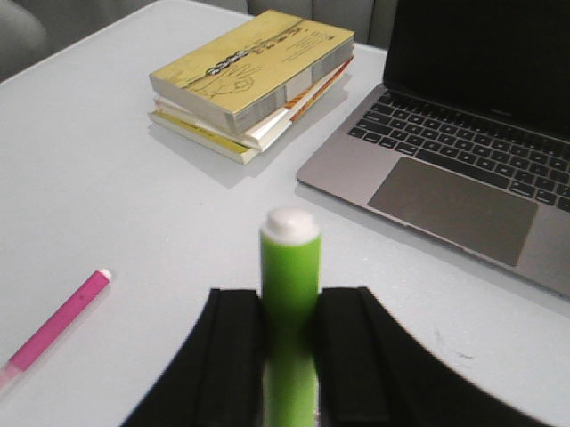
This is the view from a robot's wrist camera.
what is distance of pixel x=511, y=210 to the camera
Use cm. about 41.7 cm
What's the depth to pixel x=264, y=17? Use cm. about 59.7 cm
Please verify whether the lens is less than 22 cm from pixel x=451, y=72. no
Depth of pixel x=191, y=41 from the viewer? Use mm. about 696 mm
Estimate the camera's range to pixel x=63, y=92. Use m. about 0.612 m
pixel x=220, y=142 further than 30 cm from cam yes
